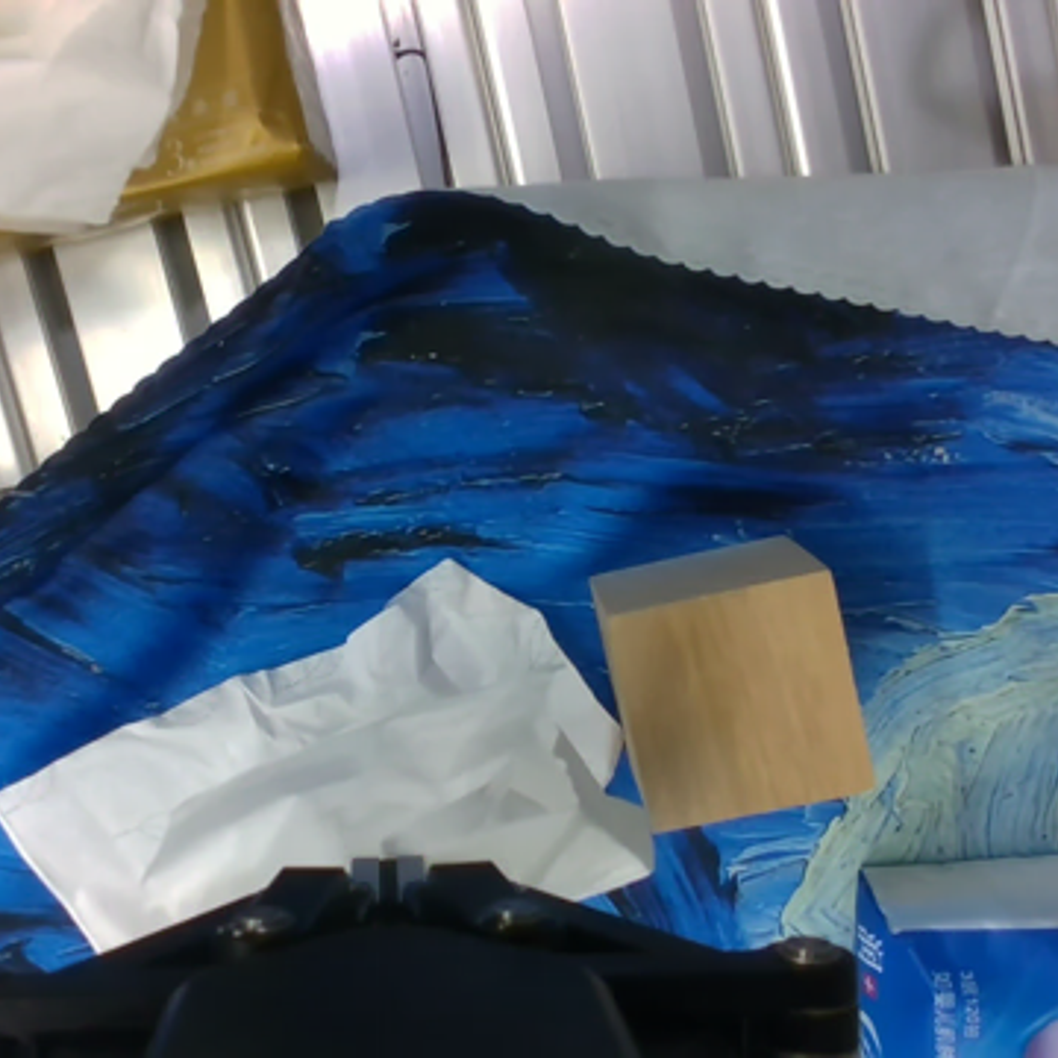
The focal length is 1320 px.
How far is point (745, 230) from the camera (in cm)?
35.6
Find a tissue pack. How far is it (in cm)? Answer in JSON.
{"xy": [980, 930], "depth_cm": 36.9}
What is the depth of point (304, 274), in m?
0.339
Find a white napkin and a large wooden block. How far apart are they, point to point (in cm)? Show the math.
White napkin: pixel (418, 745), depth ≈ 40.0 cm
Large wooden block: pixel (718, 618), depth ≈ 34.2 cm
Offset across the image ≈ 8.8 cm
Depth offset = 40.0 - 34.2 = 5.8 cm
Distance = √(offset across the image² + depth offset²) = √(8.8² + 5.8²) = 10.5 cm
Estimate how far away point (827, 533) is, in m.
0.393
